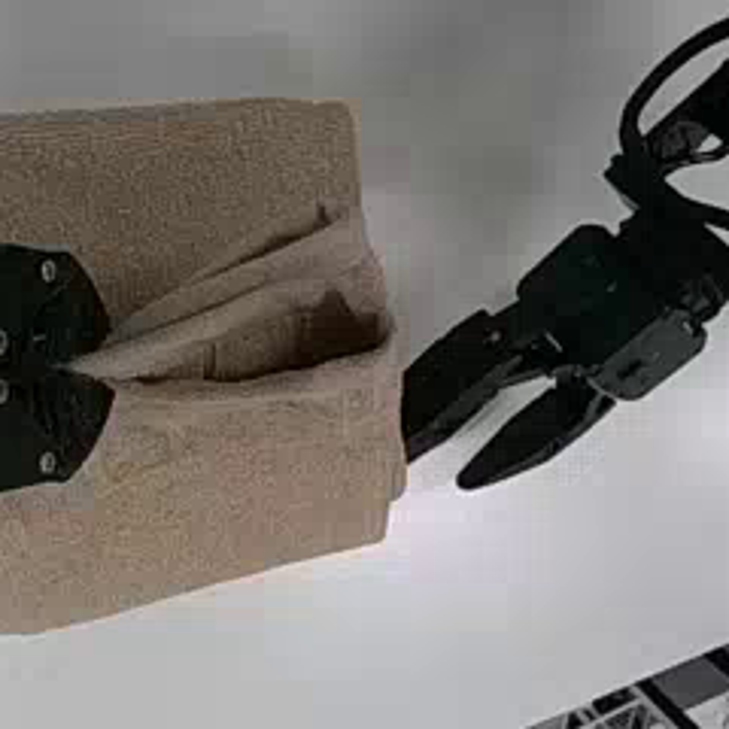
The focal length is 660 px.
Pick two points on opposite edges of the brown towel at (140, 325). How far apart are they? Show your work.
Actual size ≈ 22.2 cm
Endpoints: (126, 111), (159, 596)
Size in pixels = √((159 - 126)² + (596 - 111)²) = 486 px
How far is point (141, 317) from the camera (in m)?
0.269
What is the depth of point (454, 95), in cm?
31.4
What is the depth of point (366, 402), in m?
0.301
